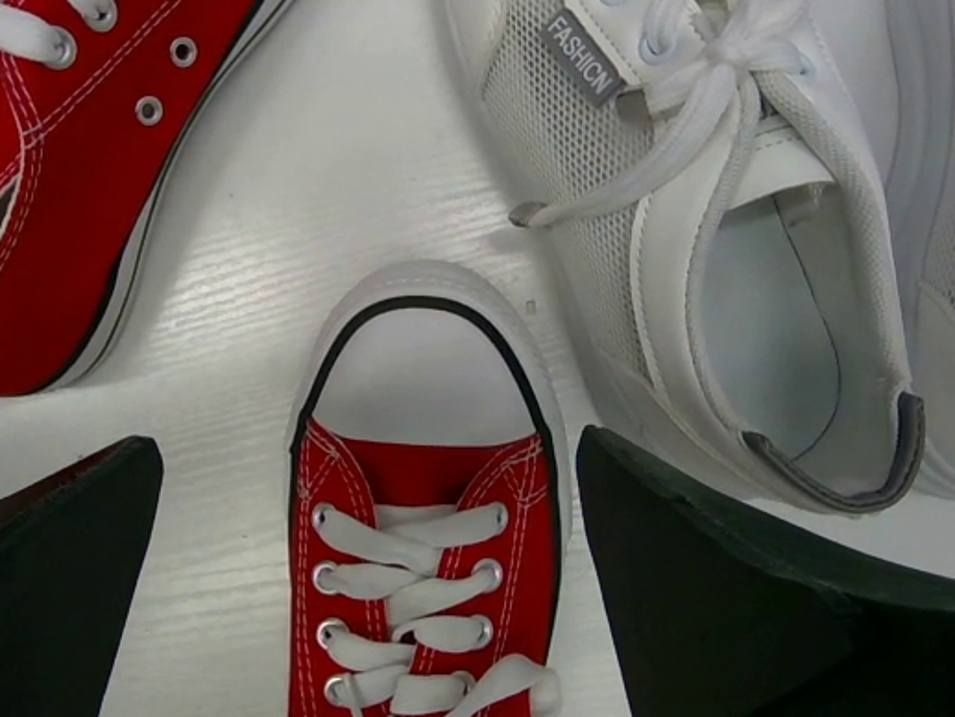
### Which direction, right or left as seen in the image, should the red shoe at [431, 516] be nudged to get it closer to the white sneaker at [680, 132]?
right

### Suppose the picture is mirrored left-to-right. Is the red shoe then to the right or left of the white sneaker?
right

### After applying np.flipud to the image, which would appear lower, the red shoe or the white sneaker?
the white sneaker

